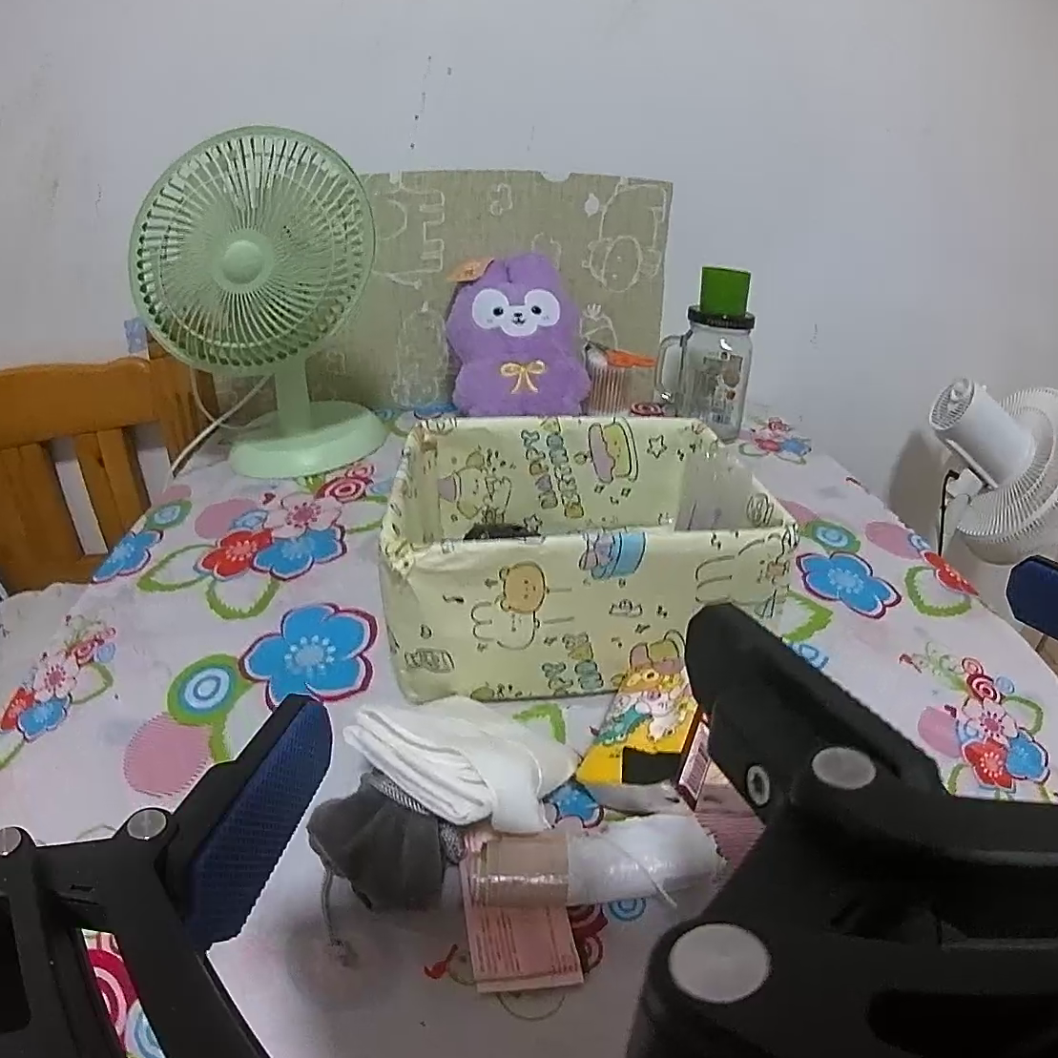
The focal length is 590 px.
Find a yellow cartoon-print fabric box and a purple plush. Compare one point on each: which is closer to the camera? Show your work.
Yellow cartoon-print fabric box: at (583, 501), depth ≈ 40.0 cm
Purple plush: at (514, 324), depth ≈ 56.5 cm
Depths: 40.0 < 56.5
Closer: yellow cartoon-print fabric box
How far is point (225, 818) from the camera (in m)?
0.068
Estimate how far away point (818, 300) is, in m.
0.704
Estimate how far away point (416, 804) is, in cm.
19.8
